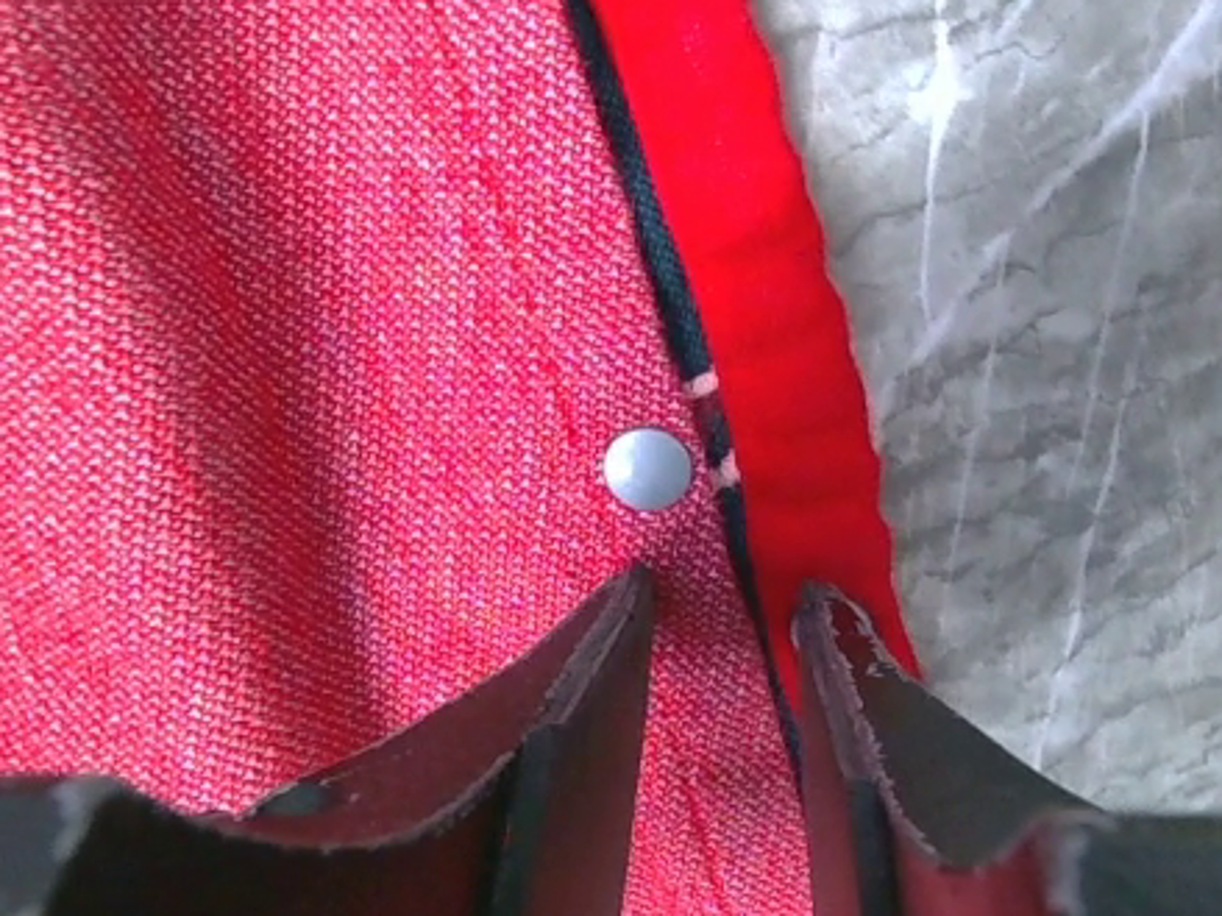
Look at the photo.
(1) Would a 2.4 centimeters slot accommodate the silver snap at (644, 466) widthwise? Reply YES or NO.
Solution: YES
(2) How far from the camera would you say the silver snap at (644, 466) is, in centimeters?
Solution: 14.1 centimeters, roughly.
